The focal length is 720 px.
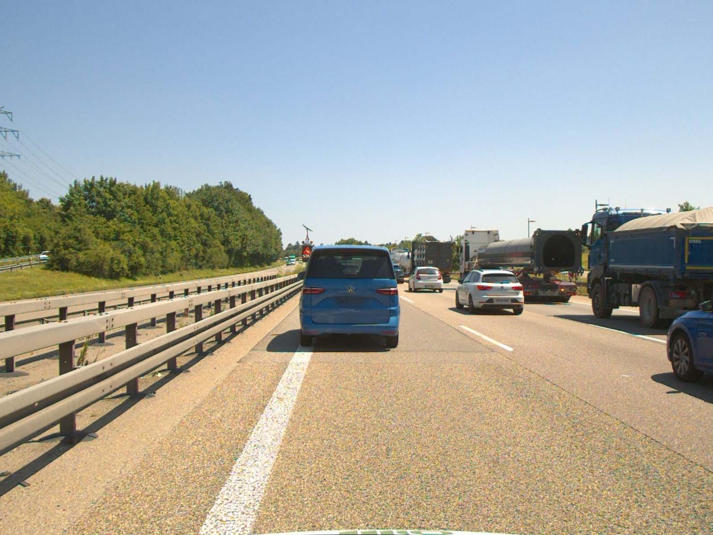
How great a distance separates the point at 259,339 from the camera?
49.2ft

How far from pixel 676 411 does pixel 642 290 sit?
12761mm

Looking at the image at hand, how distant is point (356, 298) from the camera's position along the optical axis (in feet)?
42.1

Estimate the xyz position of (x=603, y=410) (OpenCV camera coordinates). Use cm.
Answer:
(265, 146, 773)

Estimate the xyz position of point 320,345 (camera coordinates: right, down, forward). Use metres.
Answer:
(-0.69, 1.42, 13.77)

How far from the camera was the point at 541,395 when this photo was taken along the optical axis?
8.67 meters

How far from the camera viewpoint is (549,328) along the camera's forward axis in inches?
703

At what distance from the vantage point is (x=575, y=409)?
7805 millimetres

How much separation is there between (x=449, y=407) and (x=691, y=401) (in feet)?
9.43

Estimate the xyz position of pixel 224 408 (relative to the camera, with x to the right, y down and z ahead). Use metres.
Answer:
(-1.43, 1.45, 7.80)

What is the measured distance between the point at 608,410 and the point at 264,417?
366cm

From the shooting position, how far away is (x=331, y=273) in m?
12.9

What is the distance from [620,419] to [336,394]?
3202mm

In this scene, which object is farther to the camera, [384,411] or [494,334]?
[494,334]

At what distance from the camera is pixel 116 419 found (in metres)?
7.14

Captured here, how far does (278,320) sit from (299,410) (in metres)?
12.6

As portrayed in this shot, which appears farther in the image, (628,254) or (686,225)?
(628,254)

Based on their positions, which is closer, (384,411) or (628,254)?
(384,411)

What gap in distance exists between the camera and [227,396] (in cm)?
843

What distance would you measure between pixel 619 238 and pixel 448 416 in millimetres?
15373

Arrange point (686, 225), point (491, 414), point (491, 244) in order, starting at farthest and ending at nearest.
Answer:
point (491, 244)
point (686, 225)
point (491, 414)

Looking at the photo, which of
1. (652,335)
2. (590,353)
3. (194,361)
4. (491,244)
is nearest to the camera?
(194,361)

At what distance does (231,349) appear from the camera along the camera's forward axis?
13.2 meters
